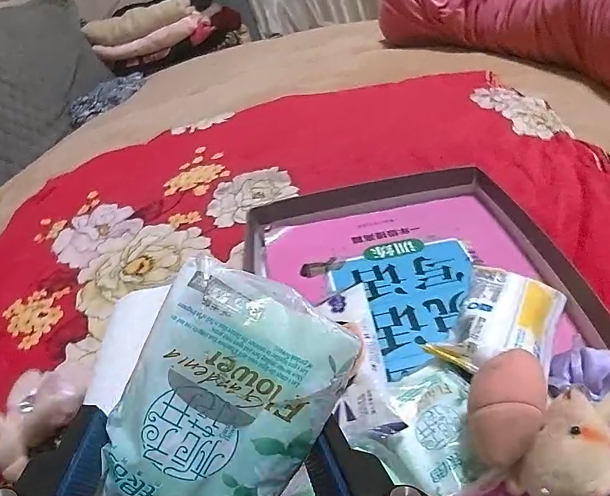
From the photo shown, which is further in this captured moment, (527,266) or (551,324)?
(527,266)

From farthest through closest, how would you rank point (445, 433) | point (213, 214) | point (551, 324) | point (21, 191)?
point (21, 191), point (213, 214), point (551, 324), point (445, 433)

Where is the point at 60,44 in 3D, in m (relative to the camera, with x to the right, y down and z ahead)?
(-0.910, -0.858, 1.373)

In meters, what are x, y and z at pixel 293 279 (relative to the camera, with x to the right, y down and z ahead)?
(-0.009, 0.025, 0.340)

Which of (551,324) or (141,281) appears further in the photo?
(141,281)

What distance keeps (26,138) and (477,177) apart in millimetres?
1214

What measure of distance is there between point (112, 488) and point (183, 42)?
2005mm

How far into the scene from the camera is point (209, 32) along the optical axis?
5.911 ft

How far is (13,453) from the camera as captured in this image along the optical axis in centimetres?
19.1

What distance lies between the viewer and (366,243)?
36.2 cm

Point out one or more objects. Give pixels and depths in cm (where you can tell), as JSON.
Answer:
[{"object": "snail plush", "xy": [542, 425], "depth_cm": 16.9}, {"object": "green tissue pack", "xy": [223, 418], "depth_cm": 9.6}, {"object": "purple scrunchie", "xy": [597, 370]}, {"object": "small pink plush bunny", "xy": [35, 418], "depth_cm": 20.8}, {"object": "blue-and-pink booklet", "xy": [410, 300], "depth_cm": 29.8}]

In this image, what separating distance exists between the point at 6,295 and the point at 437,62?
93.3 centimetres

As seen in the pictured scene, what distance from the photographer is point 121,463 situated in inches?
3.67

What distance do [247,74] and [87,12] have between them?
1.924 meters

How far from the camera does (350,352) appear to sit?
10.3 cm

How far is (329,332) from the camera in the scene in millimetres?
105

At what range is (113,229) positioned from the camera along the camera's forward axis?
515 millimetres

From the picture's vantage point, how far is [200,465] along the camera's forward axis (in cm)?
9.3
